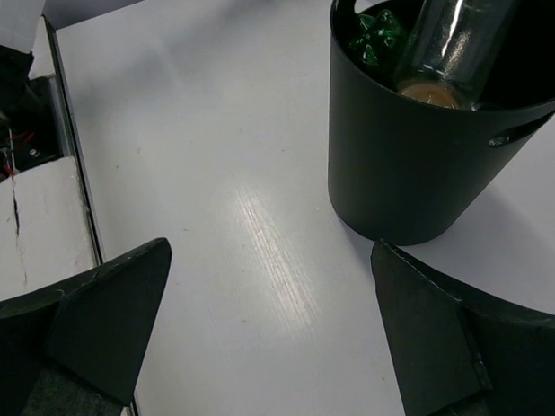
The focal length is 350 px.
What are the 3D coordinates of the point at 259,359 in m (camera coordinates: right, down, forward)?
(-0.020, 0.167, 0.389)

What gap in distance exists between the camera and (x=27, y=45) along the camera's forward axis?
0.488m

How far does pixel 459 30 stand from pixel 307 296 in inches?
11.97

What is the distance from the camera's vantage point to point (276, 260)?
441 mm

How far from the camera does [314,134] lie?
0.529m

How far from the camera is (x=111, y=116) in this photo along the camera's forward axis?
0.584 meters

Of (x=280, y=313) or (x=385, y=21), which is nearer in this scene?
(x=385, y=21)

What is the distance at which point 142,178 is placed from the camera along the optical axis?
51.8cm

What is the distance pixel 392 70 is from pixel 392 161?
3.43 inches

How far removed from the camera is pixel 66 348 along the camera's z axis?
8.2 cm

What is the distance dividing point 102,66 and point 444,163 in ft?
2.064

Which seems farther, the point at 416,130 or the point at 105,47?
the point at 105,47

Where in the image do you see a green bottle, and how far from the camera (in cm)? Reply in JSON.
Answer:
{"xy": [374, 32], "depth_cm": 31.5}

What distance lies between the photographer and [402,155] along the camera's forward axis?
278 millimetres

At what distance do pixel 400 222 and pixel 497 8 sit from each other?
0.683 feet

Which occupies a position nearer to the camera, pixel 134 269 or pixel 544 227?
pixel 134 269

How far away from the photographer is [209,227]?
471 mm

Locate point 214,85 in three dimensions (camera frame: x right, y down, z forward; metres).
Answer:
(-0.107, -0.207, 0.596)

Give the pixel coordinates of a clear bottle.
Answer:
[450,34]
